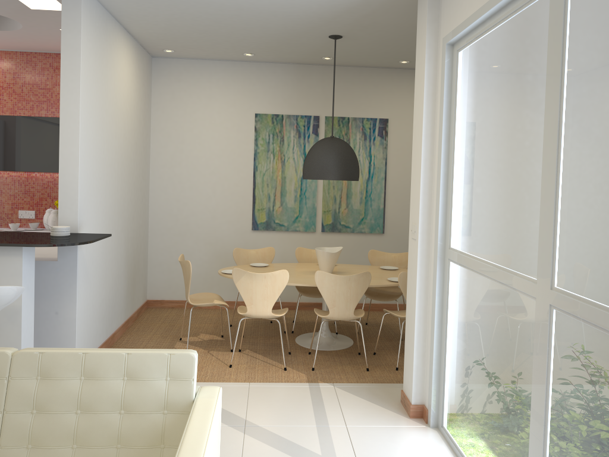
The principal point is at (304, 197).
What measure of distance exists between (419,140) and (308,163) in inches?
68.0

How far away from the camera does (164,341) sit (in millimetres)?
5397

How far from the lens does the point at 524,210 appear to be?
2.54m

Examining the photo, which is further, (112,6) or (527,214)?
(112,6)

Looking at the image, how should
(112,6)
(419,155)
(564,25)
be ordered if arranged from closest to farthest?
1. (564,25)
2. (419,155)
3. (112,6)

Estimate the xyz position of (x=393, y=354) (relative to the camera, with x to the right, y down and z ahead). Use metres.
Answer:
(0.88, 1.56, 5.22)

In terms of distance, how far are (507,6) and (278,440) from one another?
116 inches

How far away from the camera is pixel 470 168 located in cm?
325

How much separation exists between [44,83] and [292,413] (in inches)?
203

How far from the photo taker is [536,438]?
235 centimetres

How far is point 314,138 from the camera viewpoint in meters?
6.81

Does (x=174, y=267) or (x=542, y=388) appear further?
(x=174, y=267)

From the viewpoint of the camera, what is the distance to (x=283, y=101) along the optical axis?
679cm

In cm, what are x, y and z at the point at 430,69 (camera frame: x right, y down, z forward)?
(90, -91, 374)

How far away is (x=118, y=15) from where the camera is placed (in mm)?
4988

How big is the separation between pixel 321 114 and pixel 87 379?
5058 mm

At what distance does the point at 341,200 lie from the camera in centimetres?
686

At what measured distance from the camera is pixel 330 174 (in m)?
5.23

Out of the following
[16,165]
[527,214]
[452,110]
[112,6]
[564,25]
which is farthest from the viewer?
[16,165]

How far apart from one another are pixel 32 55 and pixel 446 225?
222 inches

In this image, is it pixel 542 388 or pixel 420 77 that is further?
pixel 420 77

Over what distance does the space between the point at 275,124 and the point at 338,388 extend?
11.7 feet

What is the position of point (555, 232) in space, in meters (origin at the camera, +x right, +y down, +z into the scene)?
(1.07, 0.15, 2.25)
